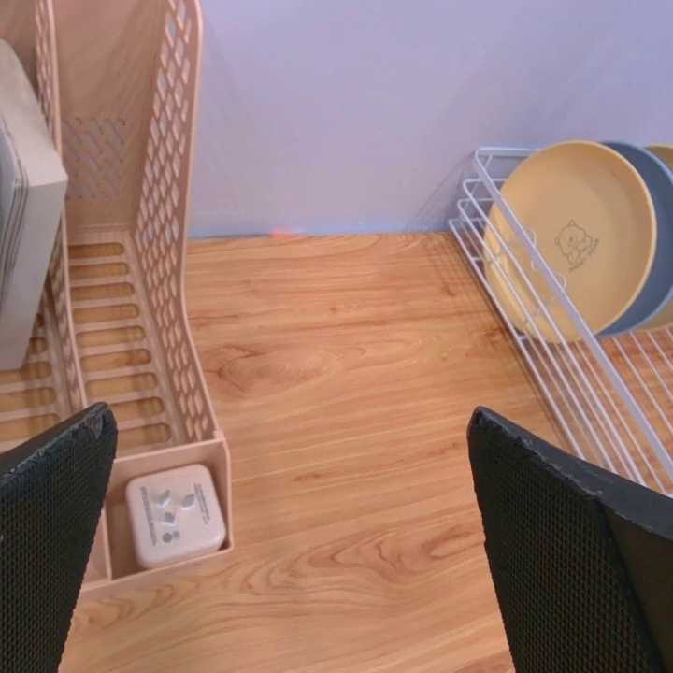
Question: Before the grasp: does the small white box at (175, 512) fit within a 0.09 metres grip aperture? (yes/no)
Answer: yes

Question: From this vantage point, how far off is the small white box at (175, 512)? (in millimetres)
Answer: 395

